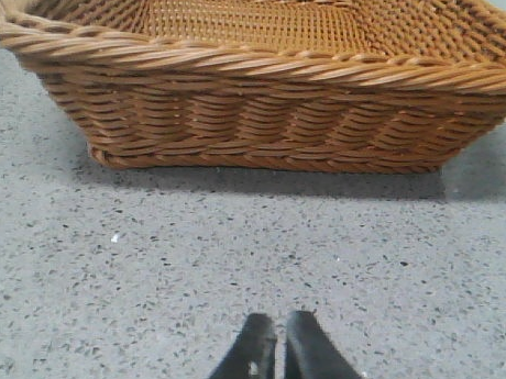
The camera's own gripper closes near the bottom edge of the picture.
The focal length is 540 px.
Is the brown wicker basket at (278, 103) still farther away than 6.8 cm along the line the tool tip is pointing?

Yes

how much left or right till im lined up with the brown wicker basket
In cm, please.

0.2 cm right, roughly.

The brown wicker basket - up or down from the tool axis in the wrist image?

Needs to go up.

